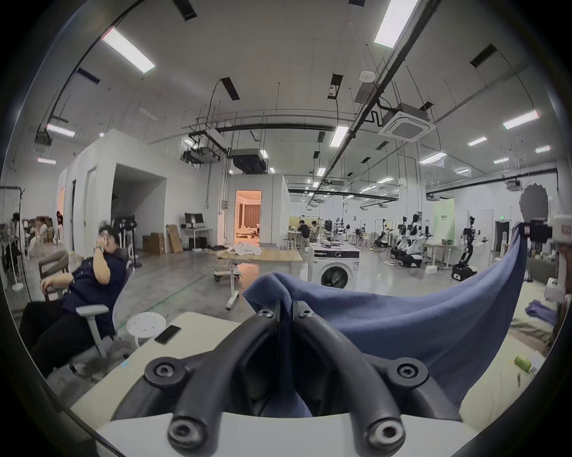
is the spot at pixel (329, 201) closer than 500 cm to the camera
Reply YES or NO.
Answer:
NO
